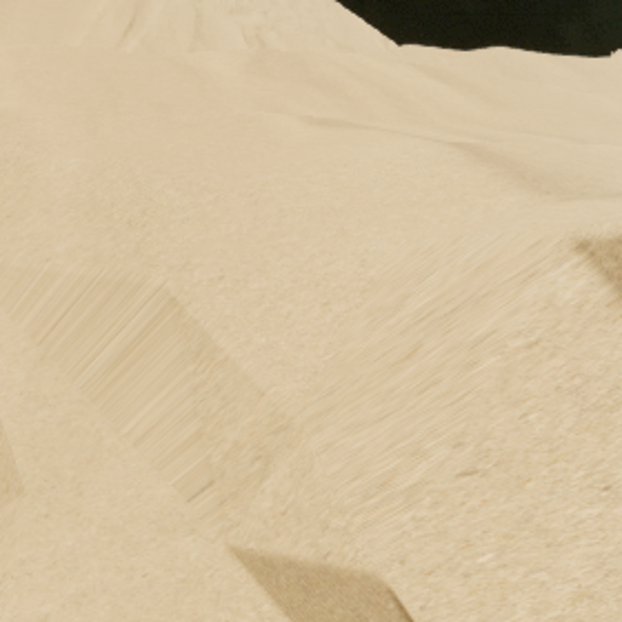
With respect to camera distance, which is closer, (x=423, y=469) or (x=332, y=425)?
(x=423, y=469)

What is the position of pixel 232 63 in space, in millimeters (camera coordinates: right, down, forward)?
(-711, -2238, 6271)

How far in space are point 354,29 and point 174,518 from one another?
1727cm

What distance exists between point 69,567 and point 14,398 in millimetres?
713

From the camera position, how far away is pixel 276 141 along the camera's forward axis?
330 centimetres

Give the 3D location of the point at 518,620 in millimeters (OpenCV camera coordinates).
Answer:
(364, 512, 1314)

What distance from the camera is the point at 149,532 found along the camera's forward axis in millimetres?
2416

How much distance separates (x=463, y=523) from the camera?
4.66 ft

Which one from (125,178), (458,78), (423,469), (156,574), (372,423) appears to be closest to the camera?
(423,469)

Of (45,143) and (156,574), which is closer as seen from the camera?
(156,574)

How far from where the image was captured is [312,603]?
1.89 meters

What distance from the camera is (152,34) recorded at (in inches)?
504

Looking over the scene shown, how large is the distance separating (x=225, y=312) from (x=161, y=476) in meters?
0.60

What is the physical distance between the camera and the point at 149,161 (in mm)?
2801

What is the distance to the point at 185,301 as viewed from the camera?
2.29m

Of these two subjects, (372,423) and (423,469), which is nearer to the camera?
(423,469)

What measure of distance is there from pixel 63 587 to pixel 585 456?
1.78 meters

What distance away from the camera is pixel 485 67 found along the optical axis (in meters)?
12.7

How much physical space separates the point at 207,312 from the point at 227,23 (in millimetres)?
13395

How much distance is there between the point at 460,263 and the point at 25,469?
182 cm

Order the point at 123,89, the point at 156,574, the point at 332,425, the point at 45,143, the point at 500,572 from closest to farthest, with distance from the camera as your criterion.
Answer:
the point at 500,572
the point at 332,425
the point at 156,574
the point at 45,143
the point at 123,89

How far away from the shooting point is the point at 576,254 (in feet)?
4.36

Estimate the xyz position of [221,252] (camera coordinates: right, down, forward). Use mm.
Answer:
(-269, -201, 2302)
